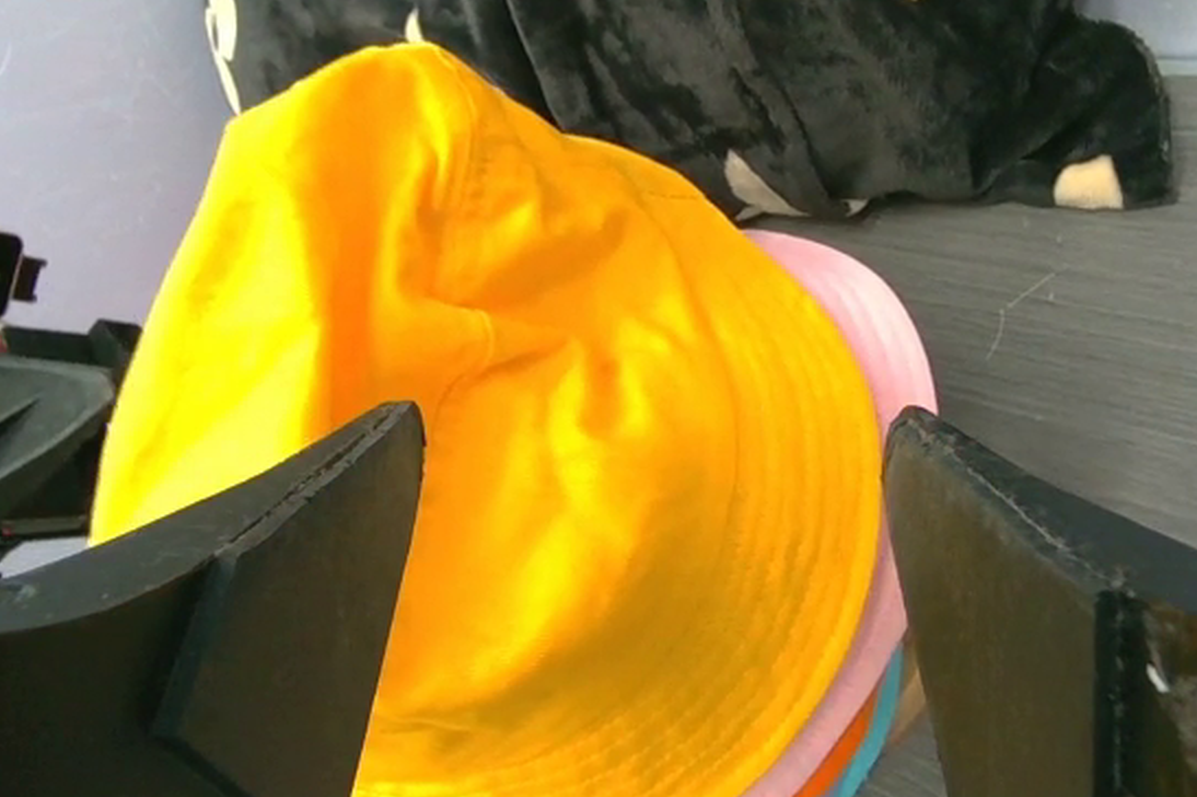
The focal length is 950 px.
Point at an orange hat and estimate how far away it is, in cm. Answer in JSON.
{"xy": [447, 257], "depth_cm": 22.4}
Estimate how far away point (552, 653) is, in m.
0.20
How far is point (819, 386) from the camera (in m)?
0.28
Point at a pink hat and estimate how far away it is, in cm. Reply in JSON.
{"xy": [852, 294], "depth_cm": 32.1}
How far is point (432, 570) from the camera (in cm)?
20.5
